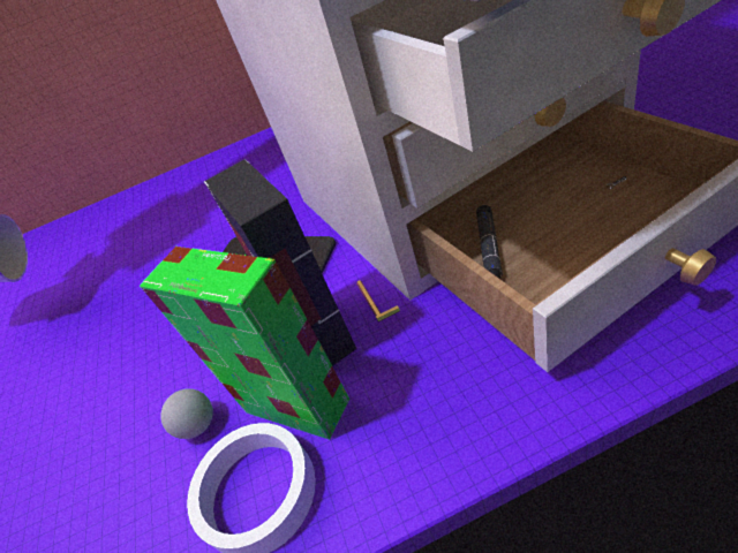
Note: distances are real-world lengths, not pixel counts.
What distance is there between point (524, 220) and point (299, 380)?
28.3 cm

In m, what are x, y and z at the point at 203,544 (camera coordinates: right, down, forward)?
(-0.124, 0.201, 0.374)

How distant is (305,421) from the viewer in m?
0.398

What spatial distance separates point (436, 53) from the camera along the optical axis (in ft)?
0.916

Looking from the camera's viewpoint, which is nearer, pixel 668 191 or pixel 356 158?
pixel 356 158

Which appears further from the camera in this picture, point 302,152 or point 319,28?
point 302,152

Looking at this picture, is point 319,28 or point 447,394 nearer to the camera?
point 319,28

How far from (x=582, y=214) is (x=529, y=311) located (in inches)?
7.12

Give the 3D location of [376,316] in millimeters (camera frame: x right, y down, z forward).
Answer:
(7, 38, 482)

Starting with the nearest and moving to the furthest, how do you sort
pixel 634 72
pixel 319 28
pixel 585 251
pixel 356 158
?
pixel 319 28
pixel 356 158
pixel 585 251
pixel 634 72

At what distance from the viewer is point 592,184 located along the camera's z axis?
51.1cm

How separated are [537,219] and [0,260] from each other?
0.623 metres

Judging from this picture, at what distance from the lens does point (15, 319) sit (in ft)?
2.128

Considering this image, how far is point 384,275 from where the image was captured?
1.721ft

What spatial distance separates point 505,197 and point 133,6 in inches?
22.70

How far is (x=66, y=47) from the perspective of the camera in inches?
27.22

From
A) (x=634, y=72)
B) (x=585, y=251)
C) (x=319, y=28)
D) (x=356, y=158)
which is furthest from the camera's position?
(x=634, y=72)

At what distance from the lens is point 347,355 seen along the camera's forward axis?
463mm

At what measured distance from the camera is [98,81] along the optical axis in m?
0.729

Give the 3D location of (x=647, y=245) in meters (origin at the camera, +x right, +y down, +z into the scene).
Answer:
(0.200, -0.022, 0.359)

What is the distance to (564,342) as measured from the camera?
1.207 ft

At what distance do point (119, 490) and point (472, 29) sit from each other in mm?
444

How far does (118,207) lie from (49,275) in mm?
151
